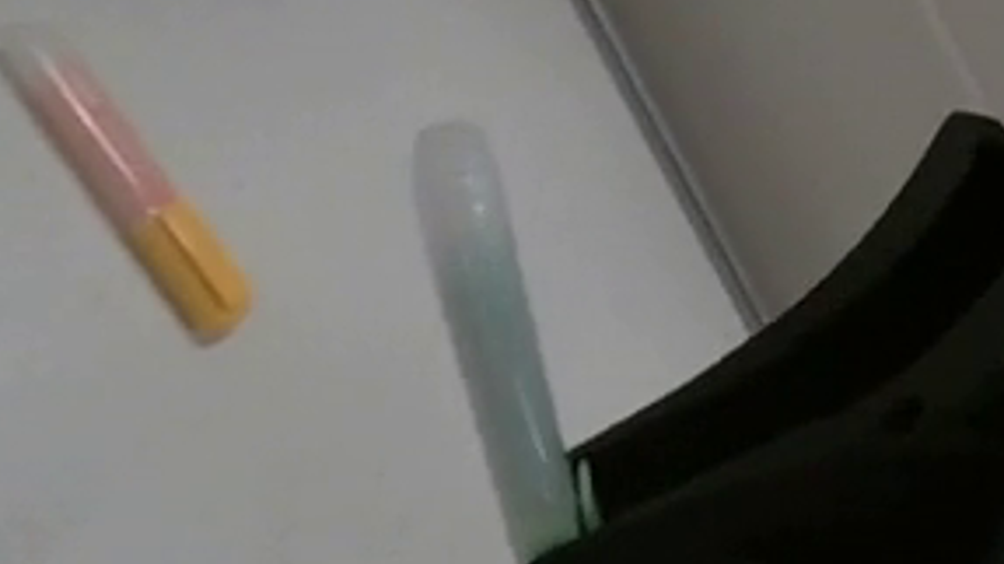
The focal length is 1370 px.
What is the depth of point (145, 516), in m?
0.435
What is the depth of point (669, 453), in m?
0.278
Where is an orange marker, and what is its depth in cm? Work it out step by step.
Location: (50, 82)
Endpoints: (12, 28), (235, 325)
Size in the image = sqrt((235 - 12)**2 + (325 - 28)**2) = 371 px
True size ~ 12.4 cm
Depth = focal length * true size / size in the image = 1370 * 12.4 / 371 = 45.8 cm
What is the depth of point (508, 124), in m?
0.654
